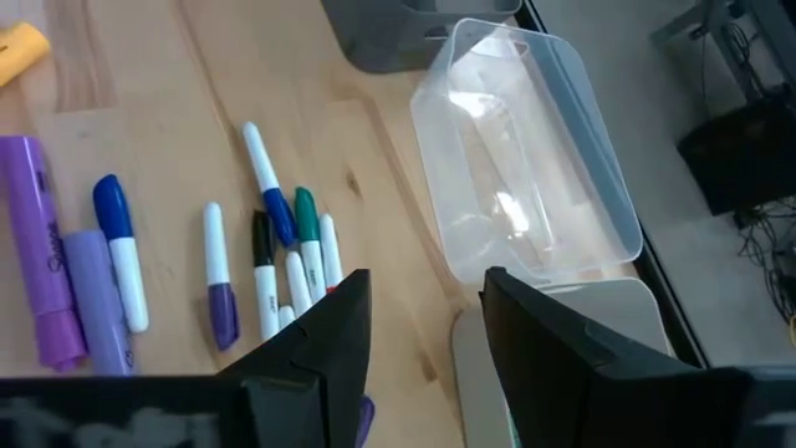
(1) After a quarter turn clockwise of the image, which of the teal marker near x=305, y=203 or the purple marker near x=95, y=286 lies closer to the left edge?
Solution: the purple marker
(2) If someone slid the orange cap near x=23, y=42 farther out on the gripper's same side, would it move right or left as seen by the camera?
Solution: left
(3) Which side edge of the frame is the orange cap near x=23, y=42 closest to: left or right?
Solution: left
